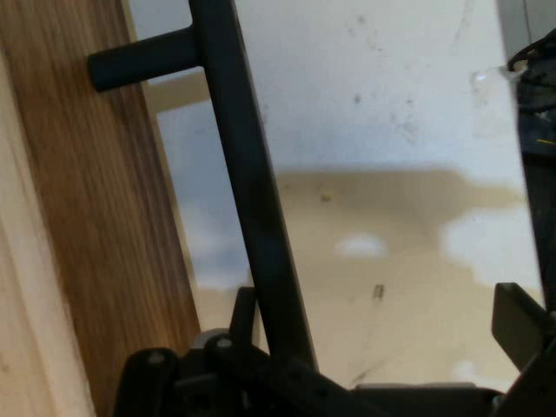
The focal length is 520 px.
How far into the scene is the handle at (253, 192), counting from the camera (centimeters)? 17.1 cm
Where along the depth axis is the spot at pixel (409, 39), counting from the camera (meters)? 0.239 m
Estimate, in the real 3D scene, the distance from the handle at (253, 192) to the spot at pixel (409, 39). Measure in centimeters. 11.9 cm
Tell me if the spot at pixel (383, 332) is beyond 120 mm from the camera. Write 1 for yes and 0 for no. 1
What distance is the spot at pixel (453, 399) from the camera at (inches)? 4.1 in
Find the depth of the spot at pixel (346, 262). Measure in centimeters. 24.9 cm
